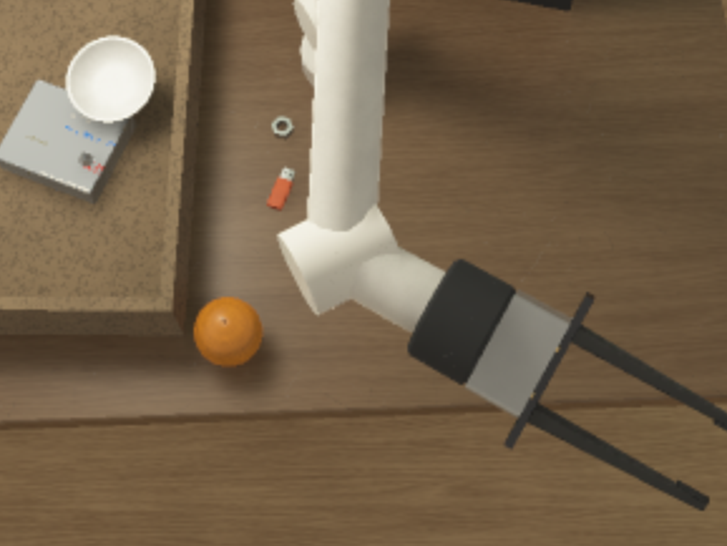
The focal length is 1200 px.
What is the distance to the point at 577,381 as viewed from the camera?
3.655 ft

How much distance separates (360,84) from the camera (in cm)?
77.2

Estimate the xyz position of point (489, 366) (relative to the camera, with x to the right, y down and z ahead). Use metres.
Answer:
(0.080, 0.059, 0.786)

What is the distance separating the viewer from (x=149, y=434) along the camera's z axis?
1846 millimetres

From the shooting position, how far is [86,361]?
44.24 inches

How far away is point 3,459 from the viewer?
6.016 feet

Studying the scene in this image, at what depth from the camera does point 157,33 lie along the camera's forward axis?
1241 mm

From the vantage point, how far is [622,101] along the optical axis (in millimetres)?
1210

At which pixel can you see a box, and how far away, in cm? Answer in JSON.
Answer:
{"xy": [61, 142], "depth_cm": 116.7}

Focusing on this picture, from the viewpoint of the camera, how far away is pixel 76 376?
3.670 feet
